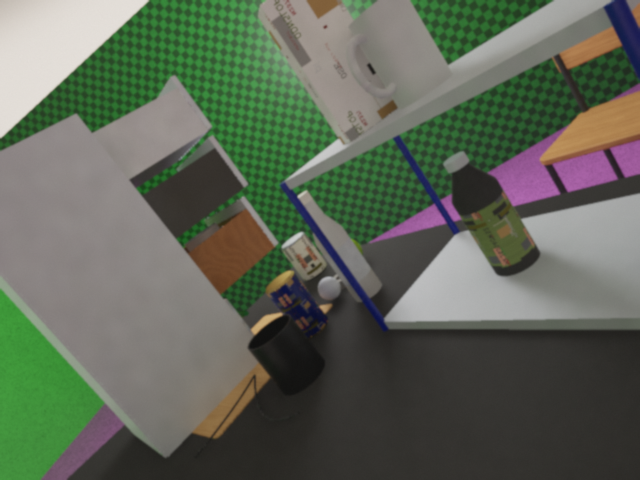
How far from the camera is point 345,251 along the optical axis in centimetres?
88.7

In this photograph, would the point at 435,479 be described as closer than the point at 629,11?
No

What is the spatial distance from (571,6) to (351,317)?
1.975 feet

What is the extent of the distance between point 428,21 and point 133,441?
329.3 cm

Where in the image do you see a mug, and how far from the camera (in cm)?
(287,355), 74.2 cm

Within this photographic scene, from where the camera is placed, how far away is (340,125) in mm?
576

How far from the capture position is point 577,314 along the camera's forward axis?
497 mm

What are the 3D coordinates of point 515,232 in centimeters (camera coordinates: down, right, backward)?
(-1.0, 25.2, -62.1)

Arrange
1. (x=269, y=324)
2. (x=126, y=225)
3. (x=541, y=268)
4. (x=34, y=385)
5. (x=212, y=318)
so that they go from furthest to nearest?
(x=34, y=385)
(x=212, y=318)
(x=126, y=225)
(x=269, y=324)
(x=541, y=268)

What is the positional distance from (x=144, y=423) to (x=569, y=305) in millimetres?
699

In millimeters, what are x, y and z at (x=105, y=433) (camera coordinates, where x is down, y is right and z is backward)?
(1591, -1764, -3954)

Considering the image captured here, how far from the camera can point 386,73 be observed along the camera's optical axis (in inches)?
21.00

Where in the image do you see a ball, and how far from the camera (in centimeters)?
(329, 288), 98.8 centimeters

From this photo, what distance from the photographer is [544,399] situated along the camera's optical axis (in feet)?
1.47

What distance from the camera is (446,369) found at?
0.58 m

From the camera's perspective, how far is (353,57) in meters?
0.51

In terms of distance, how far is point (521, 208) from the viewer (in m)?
0.84

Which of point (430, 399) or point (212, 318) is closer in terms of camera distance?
point (430, 399)

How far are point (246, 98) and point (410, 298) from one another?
3303 millimetres
